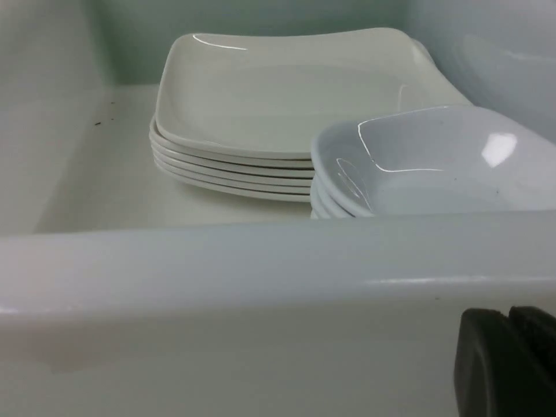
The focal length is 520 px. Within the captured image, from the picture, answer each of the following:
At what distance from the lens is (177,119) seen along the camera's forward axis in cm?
42.8

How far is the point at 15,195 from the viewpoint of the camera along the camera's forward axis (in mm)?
376

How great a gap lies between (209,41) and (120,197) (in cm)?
19.6

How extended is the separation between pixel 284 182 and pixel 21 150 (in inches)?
7.64

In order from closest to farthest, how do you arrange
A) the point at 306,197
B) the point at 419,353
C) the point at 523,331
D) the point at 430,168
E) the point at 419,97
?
the point at 523,331 → the point at 419,353 → the point at 430,168 → the point at 306,197 → the point at 419,97

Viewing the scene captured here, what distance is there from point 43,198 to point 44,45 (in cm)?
12.7

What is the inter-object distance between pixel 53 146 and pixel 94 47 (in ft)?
0.49

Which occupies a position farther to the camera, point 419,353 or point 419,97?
point 419,97

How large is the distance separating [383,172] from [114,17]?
15.22 inches

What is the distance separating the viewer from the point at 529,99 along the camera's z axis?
35.0 centimetres

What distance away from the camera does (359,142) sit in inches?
11.25

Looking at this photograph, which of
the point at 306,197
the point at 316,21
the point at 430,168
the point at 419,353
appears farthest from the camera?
the point at 316,21

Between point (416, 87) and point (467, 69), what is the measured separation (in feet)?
0.15

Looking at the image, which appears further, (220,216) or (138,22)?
(138,22)

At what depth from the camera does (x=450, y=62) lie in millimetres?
479

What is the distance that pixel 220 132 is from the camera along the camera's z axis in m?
0.42

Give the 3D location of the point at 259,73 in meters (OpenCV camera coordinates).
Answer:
(-0.018, -0.129, 0.502)

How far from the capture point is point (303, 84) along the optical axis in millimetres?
491

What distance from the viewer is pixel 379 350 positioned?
13.4cm

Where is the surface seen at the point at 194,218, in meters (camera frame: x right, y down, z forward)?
(-0.062, 0.008, 0.388)

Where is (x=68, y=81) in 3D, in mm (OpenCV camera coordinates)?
(-187, -114, 481)

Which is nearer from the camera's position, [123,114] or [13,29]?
[13,29]

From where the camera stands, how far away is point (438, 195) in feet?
0.90
